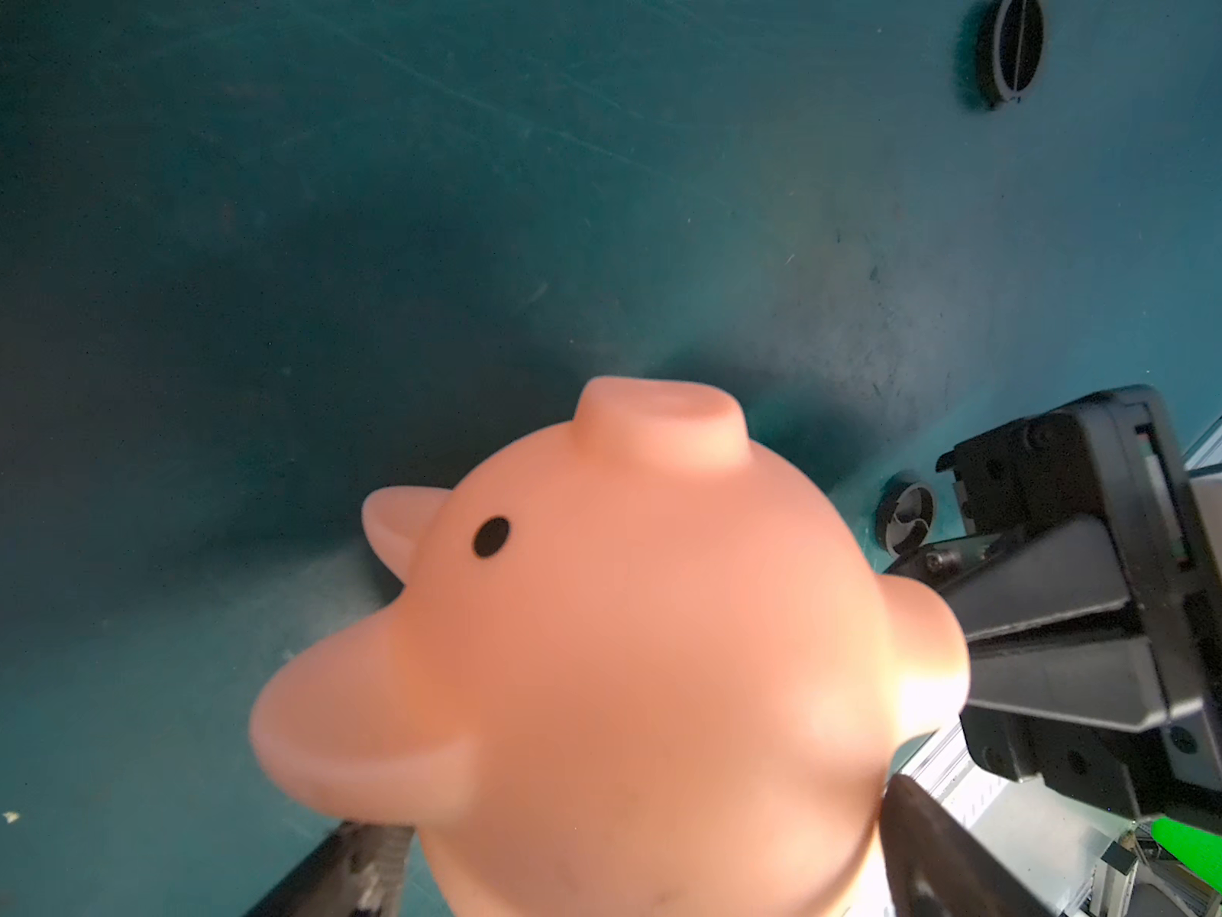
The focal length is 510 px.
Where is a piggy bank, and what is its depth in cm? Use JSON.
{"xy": [633, 692], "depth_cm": 7.0}
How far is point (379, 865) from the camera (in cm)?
7.9
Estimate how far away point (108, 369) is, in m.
0.099
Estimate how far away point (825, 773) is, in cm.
7.5
